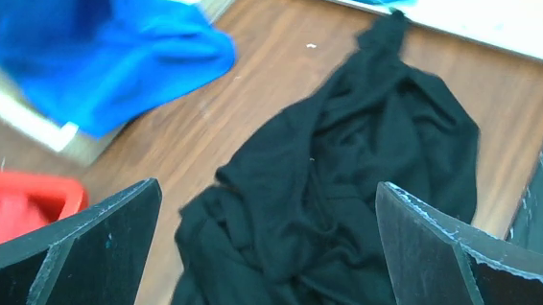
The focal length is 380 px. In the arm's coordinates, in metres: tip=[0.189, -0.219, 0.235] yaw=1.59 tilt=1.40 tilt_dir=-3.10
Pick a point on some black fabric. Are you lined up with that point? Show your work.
Black fabric: at (284, 278)
Going straight down, the gripper lands at: (298, 276)
Gap right in the picture ≈ -0.011 m
Gap up in the picture ≈ -0.001 m
Picture right, in the arm's axes = (cos(yaw), sin(yaw)) = (cos(1.59), sin(1.59)) = (-0.019, 1.000)
Picture up, in the arm's axes = (-sin(yaw), cos(yaw)) = (-1.000, -0.019)
Move = gap right · picture right + gap up · picture up = -0.011 · (-0.019, 1.000) + (-0.001) · (-1.000, -0.019) = (0.001, -0.011) m
Goal = tip + move = (0.189, -0.219) + (0.001, -0.011) = (0.190, -0.230) m
Distance to move = √(0.001² + (-0.011)²) = 0.011 m
Lined up (within 0.02 m)? 0.011 < 0.02, so yes
